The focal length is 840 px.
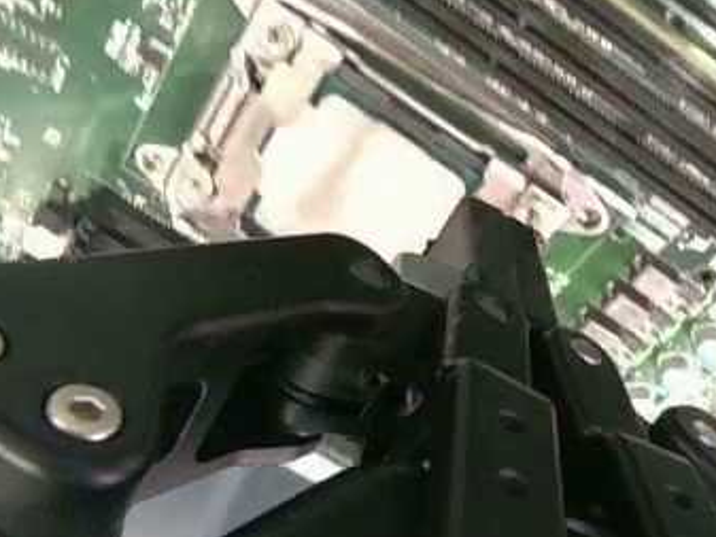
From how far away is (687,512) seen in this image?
8.7 centimetres

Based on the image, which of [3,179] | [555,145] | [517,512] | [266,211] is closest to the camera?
[517,512]

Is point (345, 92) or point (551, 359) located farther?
point (345, 92)

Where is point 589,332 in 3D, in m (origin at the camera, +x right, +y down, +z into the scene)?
(0.059, 0.016, 0.208)

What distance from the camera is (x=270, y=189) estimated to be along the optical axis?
209 millimetres

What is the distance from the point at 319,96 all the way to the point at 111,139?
6.2 cm

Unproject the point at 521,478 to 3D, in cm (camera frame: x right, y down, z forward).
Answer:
(1.6, 2.1, 8.2)

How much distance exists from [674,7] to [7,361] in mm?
144

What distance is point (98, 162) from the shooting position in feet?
0.74

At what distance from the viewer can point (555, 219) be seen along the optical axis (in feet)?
0.64

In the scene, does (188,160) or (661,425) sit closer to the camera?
(661,425)

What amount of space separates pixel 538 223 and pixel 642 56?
0.04 m

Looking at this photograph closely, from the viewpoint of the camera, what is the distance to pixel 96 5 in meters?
0.20

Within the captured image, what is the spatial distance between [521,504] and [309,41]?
5.22 inches

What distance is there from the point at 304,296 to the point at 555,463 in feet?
0.12

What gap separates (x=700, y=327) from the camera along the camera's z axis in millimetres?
205

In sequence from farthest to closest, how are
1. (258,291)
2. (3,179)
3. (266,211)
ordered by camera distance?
1. (3,179)
2. (266,211)
3. (258,291)

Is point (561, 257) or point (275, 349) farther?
point (561, 257)

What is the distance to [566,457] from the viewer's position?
104 millimetres

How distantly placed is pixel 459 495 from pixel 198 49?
5.98 inches

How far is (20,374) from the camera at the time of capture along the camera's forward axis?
0.07m

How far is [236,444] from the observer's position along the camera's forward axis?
0.10 meters

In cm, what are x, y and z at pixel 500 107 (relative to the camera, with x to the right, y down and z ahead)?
(3.2, -3.6, 18.6)
